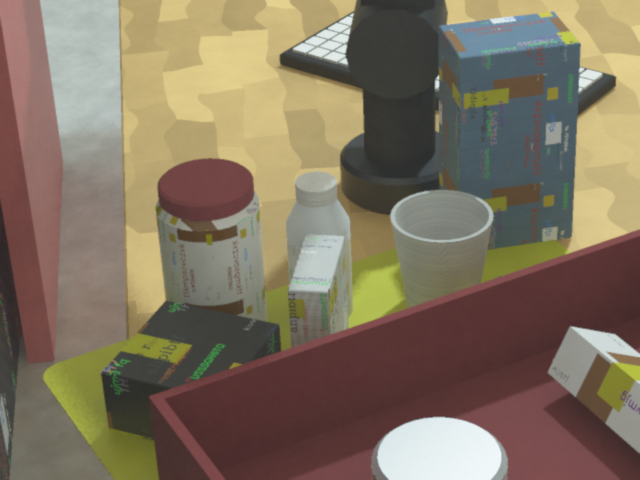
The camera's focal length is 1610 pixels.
Q1. Estimate the true distance between the cup at (440, 258) and the jar at (212, 238). Answer in m. Format: JSON
A1. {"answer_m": 0.17}

Q2. If you stretched a string from the spot at (306, 190) straight to the box at (318, 290), how long would it be, in m? Format: JSON
A2. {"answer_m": 0.10}

Q3. Would the box at (318, 290) be farther from the viewpoint than the spot at (50, 413)? Format: JSON
A3. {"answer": false}

Q4. Figure out the depth difference between the spot at (71, 268) and the closer jar at (212, 238)
Answer in m. Format: JSON
A4. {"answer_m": 1.71}

Q5. Quick one: depth of the cup at (440, 258), in m? Format: JSON
A5. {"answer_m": 1.15}

